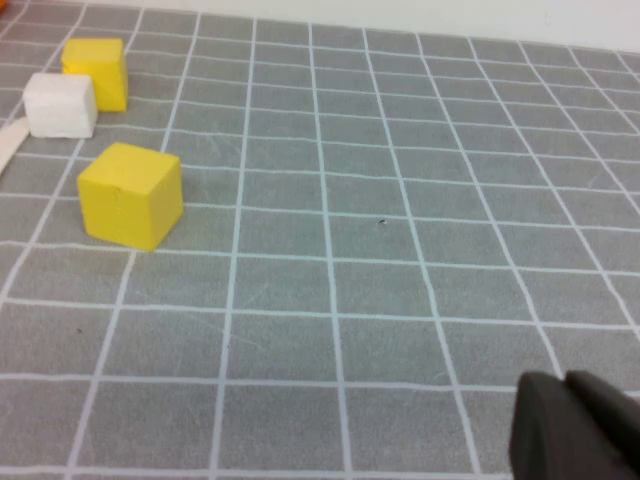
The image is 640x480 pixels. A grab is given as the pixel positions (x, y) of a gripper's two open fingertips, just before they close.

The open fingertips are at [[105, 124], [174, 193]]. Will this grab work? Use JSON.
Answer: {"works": false, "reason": "finger_hits_object"}

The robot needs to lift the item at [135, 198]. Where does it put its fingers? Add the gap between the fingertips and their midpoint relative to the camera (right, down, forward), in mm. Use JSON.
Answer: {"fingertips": [[76, 250], [184, 178]], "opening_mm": 76, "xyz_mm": [-92, -21, 308]}

